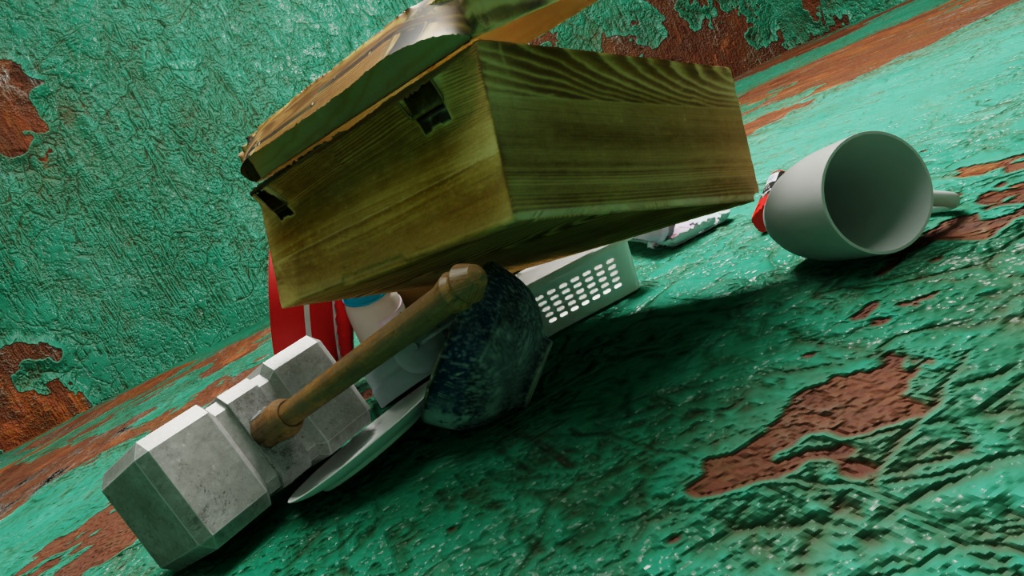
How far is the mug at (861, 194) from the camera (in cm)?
46.3
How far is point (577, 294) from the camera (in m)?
0.621
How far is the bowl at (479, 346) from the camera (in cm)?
48.0
